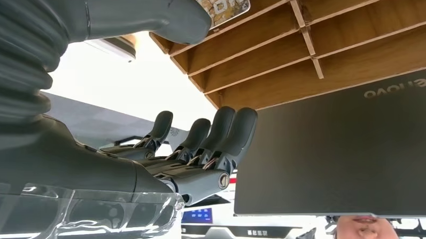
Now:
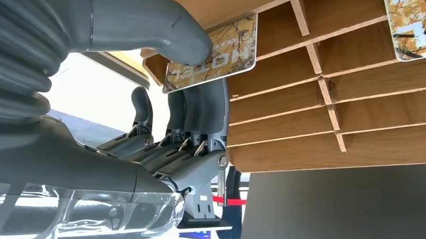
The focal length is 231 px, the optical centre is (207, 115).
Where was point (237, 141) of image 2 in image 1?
[224, 83]
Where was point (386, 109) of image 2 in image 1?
[355, 28]
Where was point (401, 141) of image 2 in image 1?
[371, 60]
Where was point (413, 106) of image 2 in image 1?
[378, 22]
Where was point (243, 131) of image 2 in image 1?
[228, 73]
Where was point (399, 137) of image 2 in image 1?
[369, 58]
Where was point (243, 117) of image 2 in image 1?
[226, 54]
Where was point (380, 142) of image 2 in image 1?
[353, 64]
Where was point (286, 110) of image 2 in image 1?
[264, 40]
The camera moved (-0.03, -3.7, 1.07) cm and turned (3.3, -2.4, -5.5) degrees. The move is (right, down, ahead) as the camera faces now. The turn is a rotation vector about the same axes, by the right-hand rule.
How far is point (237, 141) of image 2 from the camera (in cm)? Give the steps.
In image 1: (224, 83)
Lens distortion: small
Without the rotation = (224, 83) rotated by (-3.3, 2.4, 5.5) degrees = (236, 99)
Parallax in y = 99 - 141 = -42 px
Pixels from centre = 99 - 115 = -16 px
Depth = (focal length * move down - pixels from centre * move ahead) / parallax = (231 * (-3.7) - (-16) * 1.07) / (-42) = (-854.7 - (-17.12)) / (-42) = -837.58 / (-42) = 19.9 cm
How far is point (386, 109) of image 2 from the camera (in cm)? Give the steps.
In image 1: (355, 28)
Lens distortion: small
Without the rotation = (355, 28) rotated by (-3.3, 2.4, 5.5) degrees = (373, 56)
Parallax in y = 56 - 109 = -53 px
Pixels from centre = 56 - 115 = -59 px
Depth = (focal length * move down - pixels from centre * move ahead) / parallax = (231 * (-3.7) - (-59) * 1.07) / (-53) = (-854.7 - (-63.13)) / (-53) = -791.57 / (-53) = 14.9 cm
